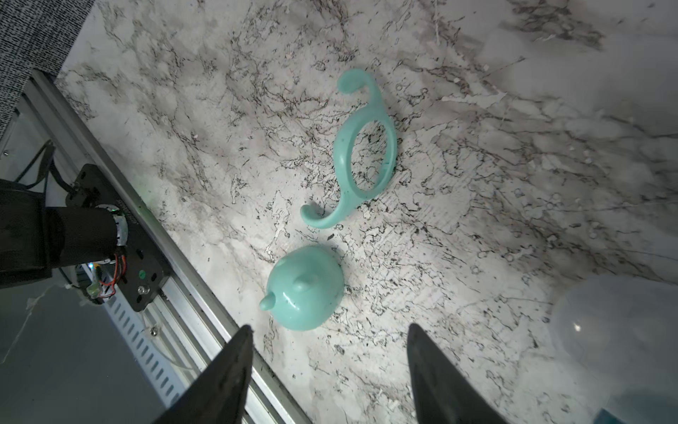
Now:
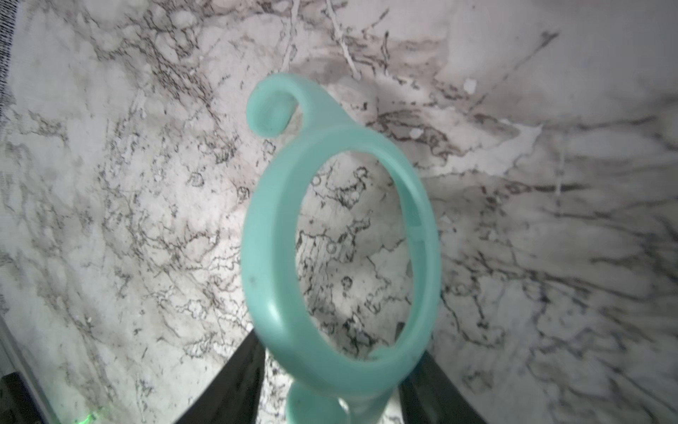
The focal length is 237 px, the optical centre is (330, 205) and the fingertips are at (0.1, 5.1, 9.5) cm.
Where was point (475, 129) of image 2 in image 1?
[481, 86]
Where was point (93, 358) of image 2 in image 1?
[193, 162]
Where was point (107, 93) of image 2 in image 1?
out of view
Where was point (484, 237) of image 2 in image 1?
[469, 132]
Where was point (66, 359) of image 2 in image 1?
[163, 160]
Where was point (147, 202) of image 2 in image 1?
[274, 69]
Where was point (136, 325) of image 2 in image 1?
[242, 145]
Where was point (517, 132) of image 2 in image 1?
[497, 93]
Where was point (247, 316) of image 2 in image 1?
[333, 149]
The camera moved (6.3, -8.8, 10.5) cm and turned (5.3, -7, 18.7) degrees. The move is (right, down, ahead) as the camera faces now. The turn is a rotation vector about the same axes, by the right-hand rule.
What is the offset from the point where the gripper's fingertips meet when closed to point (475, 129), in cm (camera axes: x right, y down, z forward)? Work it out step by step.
In image 1: (481, 86)
Lens distortion: small, but non-square pixels can throw off triangulation
Estimated depth ~ 8.6 cm
Right of the camera ~ 5.3 cm
Down from the camera ~ -2.6 cm
Offset = (right, down, depth) - fingertips = (5.3, -2.6, 8.6) - (0.1, 5.1, 9.5) = (5.2, -7.7, -0.9) cm
Between the fingers? no
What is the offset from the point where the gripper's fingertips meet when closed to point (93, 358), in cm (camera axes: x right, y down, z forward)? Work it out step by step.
In image 1: (193, 162)
Lens distortion: small
With the camera's turn undone = (193, 162) rotated by (-5.3, 7, -18.7) degrees = (227, 224)
Shift in x = 227 - 93 = 134 px
Pixels from centre = 227 - 330 = -103 px
Depth = (focal length * move right - pixels from centre * move ahead) / shift = (237 * 6.3 - (-103) * 10.5) / 134 = (1493.1 - (-1081.5)) / 134 = 2574.6 / 134 = 19.2 cm
Right of the camera ~ -19.2 cm
Down from the camera ~ 11.6 cm
Offset = (right, down, depth) - fingertips = (-19.2, 11.6, 19.2) - (0.1, 5.1, 9.5) = (-19.3, 6.5, 9.7) cm
Between the fingers? no
